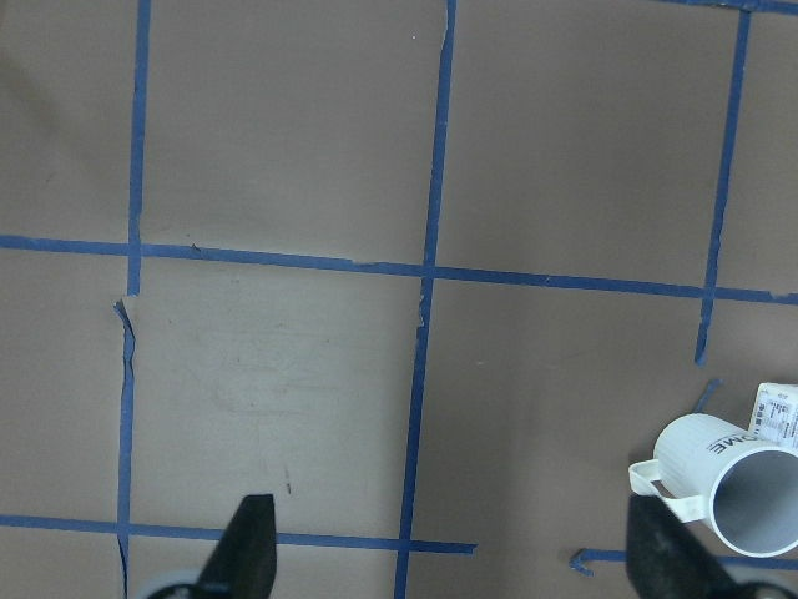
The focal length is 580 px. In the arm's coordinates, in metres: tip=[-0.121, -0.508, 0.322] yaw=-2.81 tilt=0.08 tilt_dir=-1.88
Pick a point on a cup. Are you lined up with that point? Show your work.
Cup: pixel (736, 481)
Spot straight below the gripper: (401, 351)
Gap right in the picture ~ 0.274 m
Gap up in the picture ~ -0.113 m
Picture right, in the arm's axes = (cos(yaw), sin(yaw)) = (cos(-2.81), sin(-2.81)) = (-0.946, -0.326)
Picture up, in the arm's axes = (-sin(yaw), cos(yaw)) = (0.326, -0.946)
Move = gap right * picture right + gap up * picture up = 0.274 * (-0.946, -0.326) + (-0.113) * (0.326, -0.946) = (-0.296, 0.018) m
Goal = tip + move = (-0.121, -0.508) + (-0.296, 0.018) = (-0.417, -0.490) m
Length of the move = sqrt((-0.296)**2 + 0.018**2) = 0.297 m
Lined up (within 0.02 m)? 0.297 >= 0.02, so no
